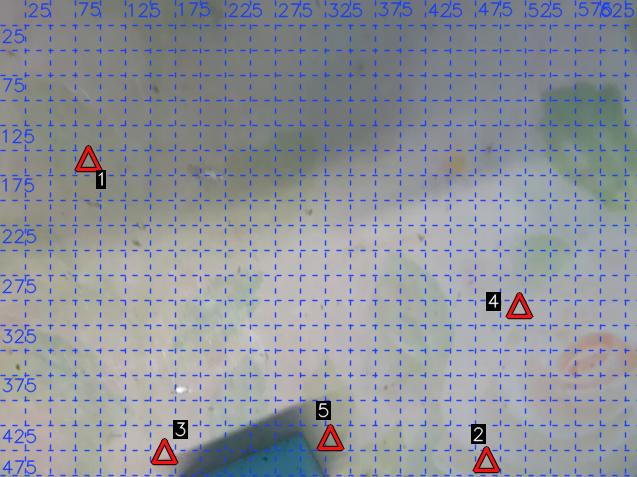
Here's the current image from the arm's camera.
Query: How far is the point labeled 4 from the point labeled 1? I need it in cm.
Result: 15.8 cm
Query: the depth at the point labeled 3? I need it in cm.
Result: 17.5 cm
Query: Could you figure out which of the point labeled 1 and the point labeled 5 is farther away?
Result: the point labeled 5
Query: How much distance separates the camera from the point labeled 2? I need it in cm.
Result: 19.8 cm
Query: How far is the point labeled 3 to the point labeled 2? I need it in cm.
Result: 13.0 cm
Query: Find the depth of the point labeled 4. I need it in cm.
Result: 17.8 cm
